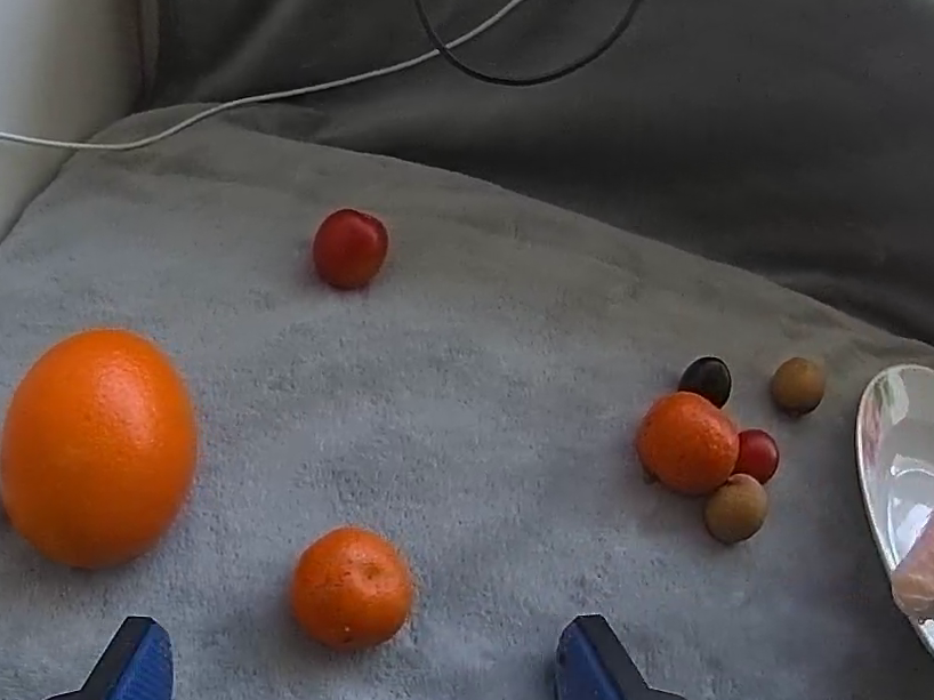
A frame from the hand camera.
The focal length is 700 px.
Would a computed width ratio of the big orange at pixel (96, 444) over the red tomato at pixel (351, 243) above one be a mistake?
no

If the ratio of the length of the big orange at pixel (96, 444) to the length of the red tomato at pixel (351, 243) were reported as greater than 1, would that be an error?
no

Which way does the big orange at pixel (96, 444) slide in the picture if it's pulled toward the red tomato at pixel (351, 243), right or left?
right

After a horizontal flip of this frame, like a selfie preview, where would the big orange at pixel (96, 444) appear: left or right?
right

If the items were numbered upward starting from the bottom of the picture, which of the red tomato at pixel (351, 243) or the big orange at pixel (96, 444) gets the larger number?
the red tomato

